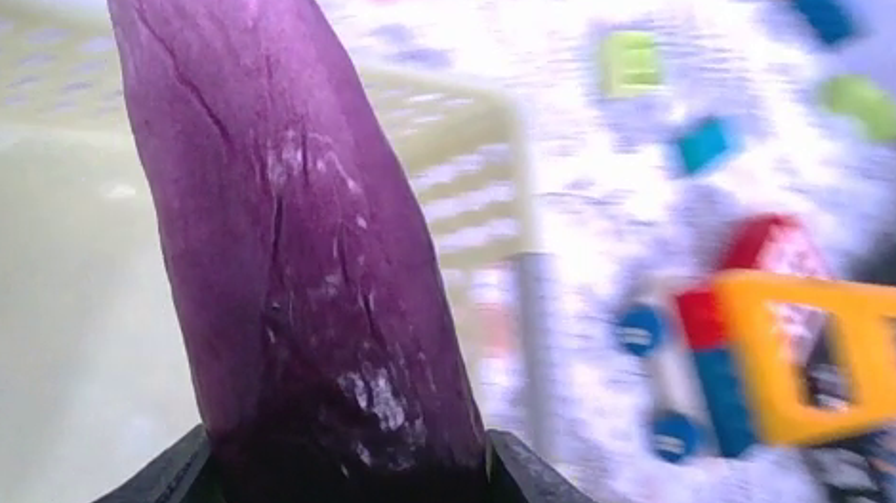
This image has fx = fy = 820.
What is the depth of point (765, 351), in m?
0.42
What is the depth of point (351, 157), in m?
0.12
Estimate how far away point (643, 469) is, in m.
0.45
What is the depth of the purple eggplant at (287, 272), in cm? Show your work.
Actual size ≈ 3.9 cm
Endpoints: (174, 304), (428, 234)
Size in the image = √((428 - 174)² + (304 - 234)²) = 263 px
Depth = focal length · actual size / size in the image = 820 · 3.9 / 263 = 12.2 cm
